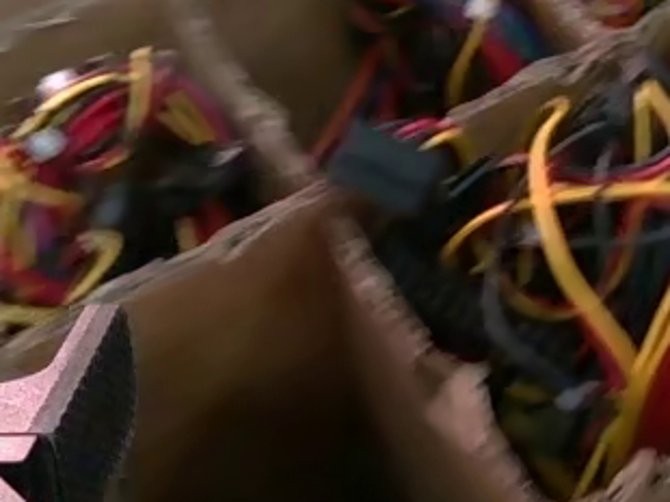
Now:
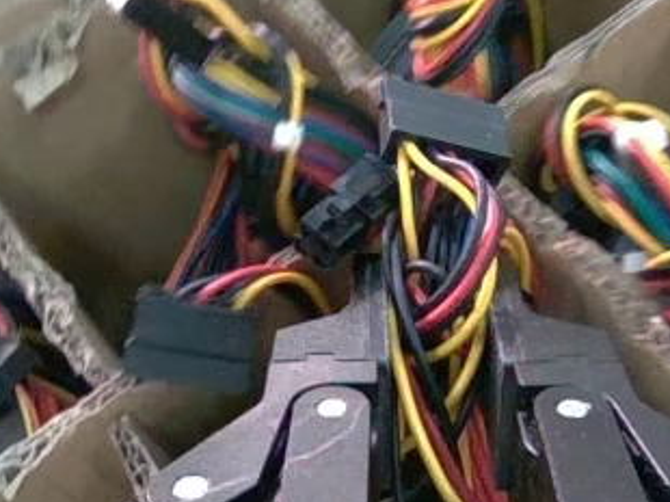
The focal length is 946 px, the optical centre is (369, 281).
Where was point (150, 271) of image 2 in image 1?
hidden
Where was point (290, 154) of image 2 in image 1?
[478, 25]
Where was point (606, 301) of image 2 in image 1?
out of view
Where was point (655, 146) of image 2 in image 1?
out of view
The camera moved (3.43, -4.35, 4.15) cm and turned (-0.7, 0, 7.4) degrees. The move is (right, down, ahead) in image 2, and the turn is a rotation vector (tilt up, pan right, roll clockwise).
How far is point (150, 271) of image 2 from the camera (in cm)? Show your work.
Match in image 1: hidden, so can't triangulate
Depth ≈ 29.3 cm
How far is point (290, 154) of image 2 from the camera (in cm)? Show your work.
Match in image 1: (478, 25)
Lens distortion: small
Corrected for the turn = (478, 25) rotated by (0.7, 0, -7.4) degrees = (444, 1)
Parallax in x = 444 − 290 = 154 px
Pixels from centre = 444 − 369 = 75 px
Depth = (focal length × move right − pixels from centre × move ahead) ÷ parallax = (946 × 3.43 − 75 × 4.15) ÷ 154 = (3244.78 − 311.25) ÷ 154 = 2933.53 ÷ 154 = 19.0 cm
